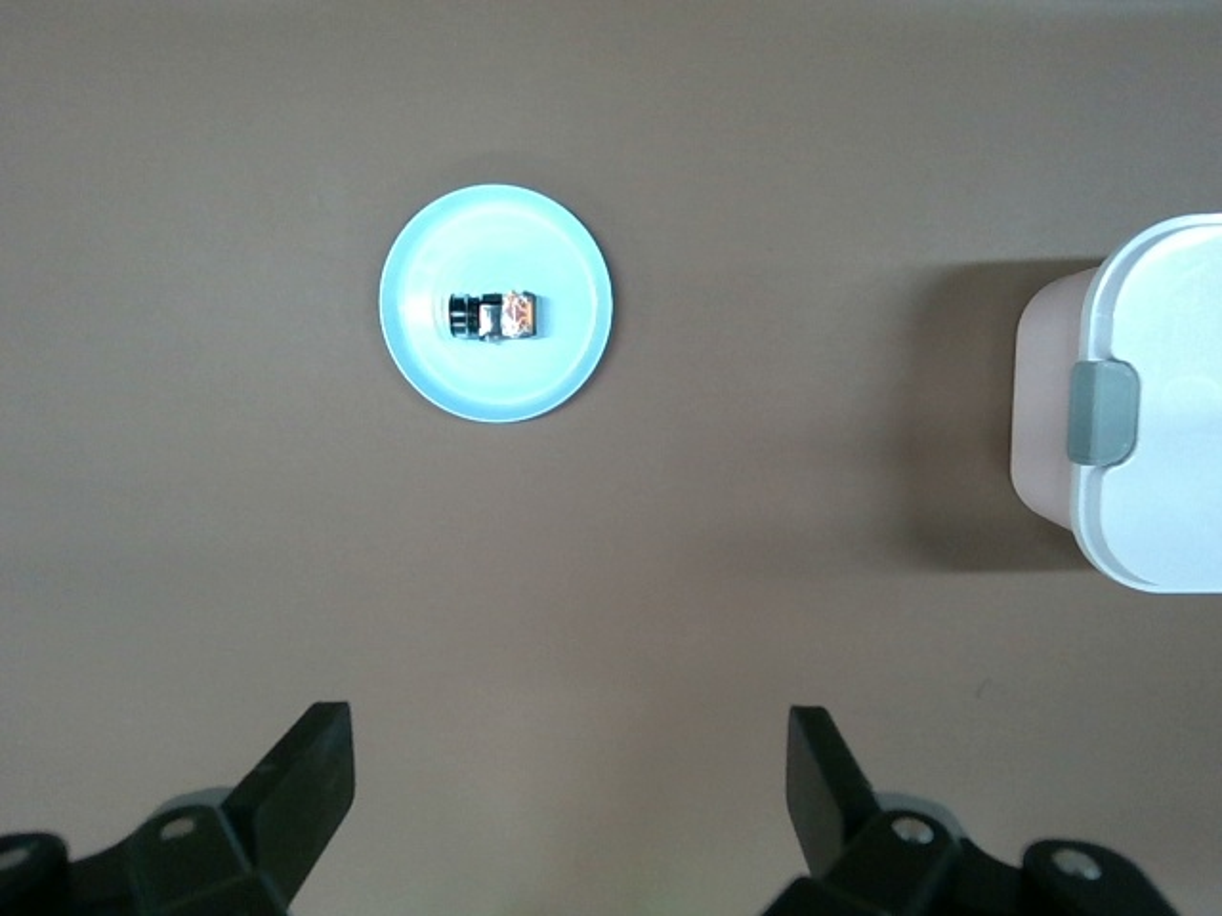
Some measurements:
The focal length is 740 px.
The orange switch at 497,312 has a depth from the camera of 0.582 metres.
The span of the small blue plate at 558,361 from edge to edge is 0.189 metres.
From the viewpoint of this photo, the white box at 1154,411 is 0.463 metres away.
From the lens, the small blue plate at 558,361 is about 0.606 metres away.
The small blue plate at 558,361 and the orange switch at 497,312 sit about 0.063 metres from each other.
